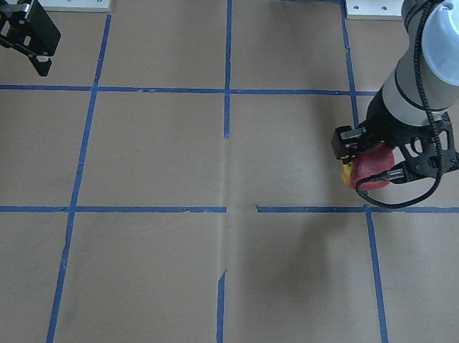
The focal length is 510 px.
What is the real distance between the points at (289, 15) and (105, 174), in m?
0.50
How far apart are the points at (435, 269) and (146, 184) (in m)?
0.50
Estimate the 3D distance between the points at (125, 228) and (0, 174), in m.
0.24
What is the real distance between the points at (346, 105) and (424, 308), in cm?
38.2
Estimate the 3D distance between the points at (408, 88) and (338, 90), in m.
0.45
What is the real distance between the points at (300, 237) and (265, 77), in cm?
32.5
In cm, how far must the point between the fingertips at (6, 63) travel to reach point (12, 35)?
7.7
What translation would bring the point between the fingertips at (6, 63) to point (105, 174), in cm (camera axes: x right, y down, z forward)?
1.6, 14.9, 29.9
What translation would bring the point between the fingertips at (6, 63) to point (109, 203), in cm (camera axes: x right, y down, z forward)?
3.0, 19.5, 27.4
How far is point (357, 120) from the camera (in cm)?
95.1
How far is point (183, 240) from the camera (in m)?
0.82
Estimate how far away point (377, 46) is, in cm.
104.2
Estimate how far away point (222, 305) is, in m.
0.77
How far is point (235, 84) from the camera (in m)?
0.98
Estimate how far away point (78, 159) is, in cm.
89.0
